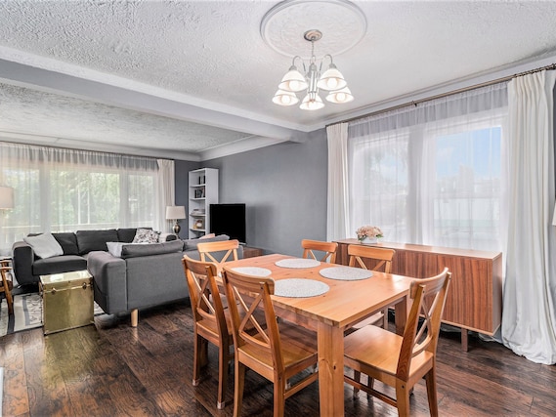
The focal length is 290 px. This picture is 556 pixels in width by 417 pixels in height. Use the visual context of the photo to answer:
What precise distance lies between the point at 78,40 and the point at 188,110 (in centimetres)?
124

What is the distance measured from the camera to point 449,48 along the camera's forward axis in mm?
2322

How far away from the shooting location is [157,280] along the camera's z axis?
10.9 ft

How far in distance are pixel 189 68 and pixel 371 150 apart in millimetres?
2332

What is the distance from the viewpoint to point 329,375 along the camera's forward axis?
1.36 metres

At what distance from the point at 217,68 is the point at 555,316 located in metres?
3.61

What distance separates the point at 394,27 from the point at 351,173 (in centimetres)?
209

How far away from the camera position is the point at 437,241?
3.11 metres

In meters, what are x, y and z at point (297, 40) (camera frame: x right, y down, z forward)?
(0.14, -1.20, 2.09)

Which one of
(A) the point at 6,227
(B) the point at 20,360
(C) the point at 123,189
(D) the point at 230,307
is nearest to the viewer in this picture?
(D) the point at 230,307

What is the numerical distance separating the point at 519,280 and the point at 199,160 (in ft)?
21.6

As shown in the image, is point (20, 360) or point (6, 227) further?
point (6, 227)

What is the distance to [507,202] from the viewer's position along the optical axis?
2635mm

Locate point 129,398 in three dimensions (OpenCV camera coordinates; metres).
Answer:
(-0.97, 1.25, 1.97)

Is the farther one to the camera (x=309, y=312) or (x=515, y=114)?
(x=515, y=114)

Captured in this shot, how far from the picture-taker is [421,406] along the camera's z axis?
1.83 metres

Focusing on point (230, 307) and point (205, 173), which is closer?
point (230, 307)

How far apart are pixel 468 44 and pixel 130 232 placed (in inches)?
239

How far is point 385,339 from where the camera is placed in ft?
5.68

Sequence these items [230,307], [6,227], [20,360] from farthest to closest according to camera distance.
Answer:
[6,227] > [20,360] > [230,307]

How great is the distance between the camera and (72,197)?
5776mm

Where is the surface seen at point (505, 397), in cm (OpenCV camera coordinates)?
(150, 124, 187)

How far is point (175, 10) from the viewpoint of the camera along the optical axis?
6.25ft
